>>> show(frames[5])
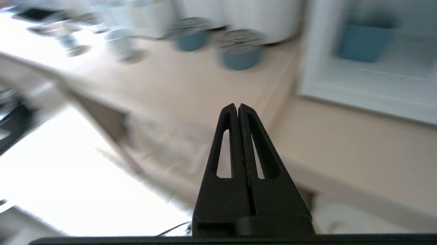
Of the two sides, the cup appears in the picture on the left.
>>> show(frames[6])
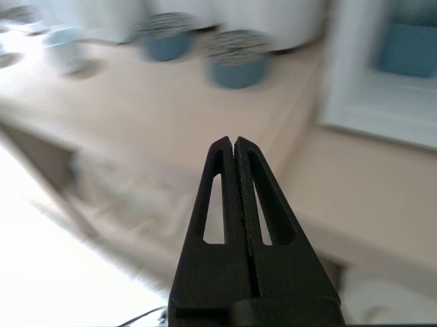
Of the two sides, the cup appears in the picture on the left.
